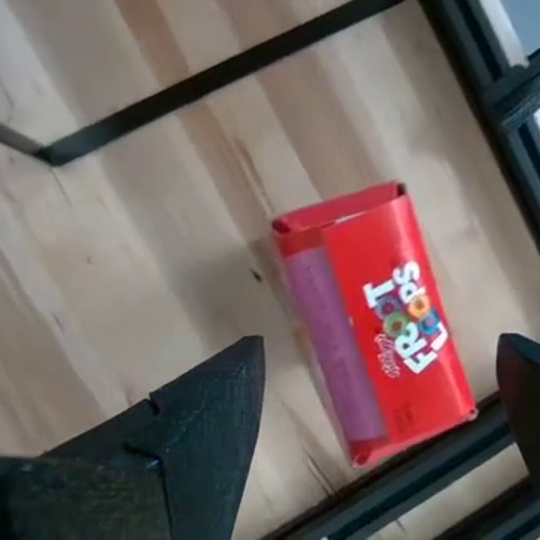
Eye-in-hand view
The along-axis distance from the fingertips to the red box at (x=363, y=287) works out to 3 cm.
